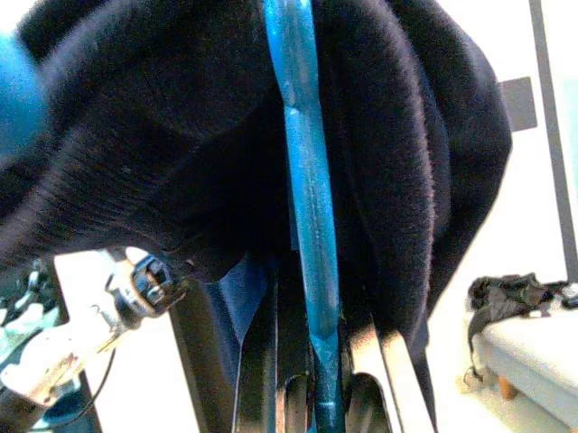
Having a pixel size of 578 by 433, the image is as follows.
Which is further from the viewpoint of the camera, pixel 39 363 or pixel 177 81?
pixel 39 363

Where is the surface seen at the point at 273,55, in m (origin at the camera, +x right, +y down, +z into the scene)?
(-0.003, -0.026, 0.060)

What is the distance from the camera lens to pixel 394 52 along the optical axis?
64mm

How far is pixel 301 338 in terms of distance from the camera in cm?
7.0

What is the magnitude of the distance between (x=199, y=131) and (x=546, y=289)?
1214mm

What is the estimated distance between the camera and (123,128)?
6.9cm

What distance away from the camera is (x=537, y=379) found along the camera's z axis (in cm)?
88.8

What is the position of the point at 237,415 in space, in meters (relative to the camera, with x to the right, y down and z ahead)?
(-0.009, 0.034, 0.060)

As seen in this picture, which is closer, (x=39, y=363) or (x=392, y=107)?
(x=392, y=107)

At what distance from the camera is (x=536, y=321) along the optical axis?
37.82 inches

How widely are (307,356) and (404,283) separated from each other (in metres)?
0.028

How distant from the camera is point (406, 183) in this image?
0.234ft

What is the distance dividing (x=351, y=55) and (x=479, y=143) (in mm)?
66

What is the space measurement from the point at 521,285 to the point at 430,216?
1147mm

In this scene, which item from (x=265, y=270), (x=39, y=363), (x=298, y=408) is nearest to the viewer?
(x=298, y=408)

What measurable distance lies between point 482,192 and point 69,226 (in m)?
0.116

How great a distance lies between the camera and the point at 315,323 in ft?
0.227

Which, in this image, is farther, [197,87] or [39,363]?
[39,363]

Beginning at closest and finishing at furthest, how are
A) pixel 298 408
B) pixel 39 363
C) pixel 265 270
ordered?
pixel 298 408 < pixel 265 270 < pixel 39 363

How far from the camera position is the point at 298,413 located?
0.064 meters

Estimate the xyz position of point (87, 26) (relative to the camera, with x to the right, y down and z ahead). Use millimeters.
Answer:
(-36, -33, 65)

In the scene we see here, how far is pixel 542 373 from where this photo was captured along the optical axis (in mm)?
875
